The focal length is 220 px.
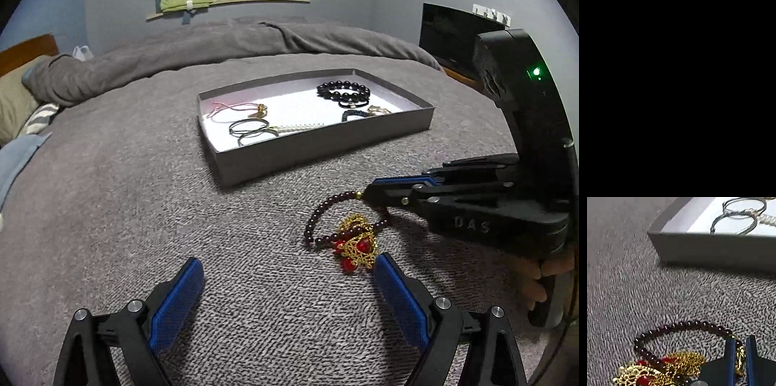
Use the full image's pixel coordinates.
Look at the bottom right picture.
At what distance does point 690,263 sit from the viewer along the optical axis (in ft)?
0.629

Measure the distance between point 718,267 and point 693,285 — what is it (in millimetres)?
25

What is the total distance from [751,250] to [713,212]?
12.0 centimetres

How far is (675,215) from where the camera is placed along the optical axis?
22.0 centimetres

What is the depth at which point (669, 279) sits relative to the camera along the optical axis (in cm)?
19.5

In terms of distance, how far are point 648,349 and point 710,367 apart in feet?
0.210

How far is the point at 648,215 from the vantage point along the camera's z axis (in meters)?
0.299

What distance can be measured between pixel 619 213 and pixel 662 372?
0.303 meters

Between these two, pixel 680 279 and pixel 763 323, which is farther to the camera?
pixel 680 279

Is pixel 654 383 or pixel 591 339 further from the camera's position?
pixel 591 339

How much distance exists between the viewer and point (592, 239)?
0.331m

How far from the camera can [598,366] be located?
15.2 centimetres

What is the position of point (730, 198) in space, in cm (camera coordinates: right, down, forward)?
(5.5, -11.4, 25.2)

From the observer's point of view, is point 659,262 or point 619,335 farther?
point 659,262

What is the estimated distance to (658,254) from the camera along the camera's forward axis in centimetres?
20.6

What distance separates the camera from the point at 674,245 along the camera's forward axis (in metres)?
0.182

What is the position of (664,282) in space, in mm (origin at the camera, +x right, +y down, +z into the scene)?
(-15, -7, 194)
